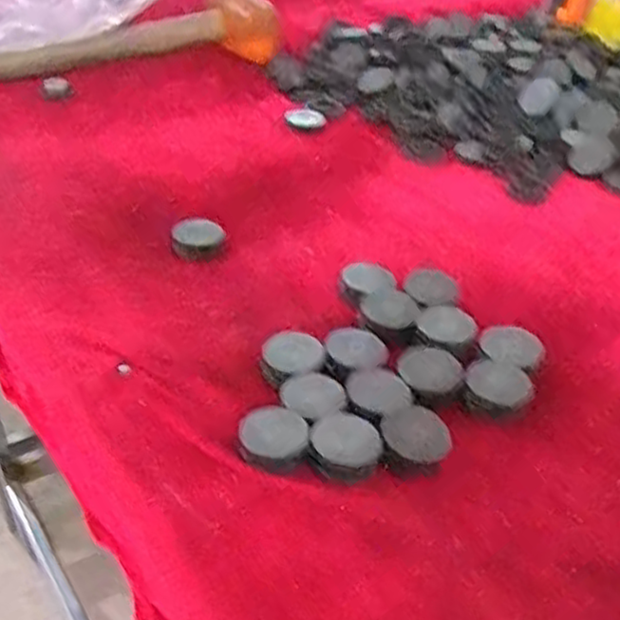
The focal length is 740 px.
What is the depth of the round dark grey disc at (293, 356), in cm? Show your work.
Opposite edges: (260, 368), (321, 343)
Actual size ≈ 3.6 cm
Size in pixels = √((321 − 260)² + (368 − 343)²) = 66 px
Depth = focal length × actual size / size in pixels = 740 × 3.6 / 66 = 40.4 cm
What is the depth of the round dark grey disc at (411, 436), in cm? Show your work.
Opposite edges: (381, 436), (451, 436)
Actual size ≈ 3.4 cm
Size in pixels = 451 − 381 = 70 px
Depth = focal length × actual size / size in pixels = 740 × 3.4 / 70 = 35.9 cm
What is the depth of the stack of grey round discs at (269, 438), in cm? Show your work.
Opposite edges: (237, 438), (309, 438)
Actual size ≈ 3.5 cm
Size in pixels = 309 − 237 = 72 px
Depth = focal length × actual size / size in pixels = 740 × 3.5 / 72 = 36.0 cm
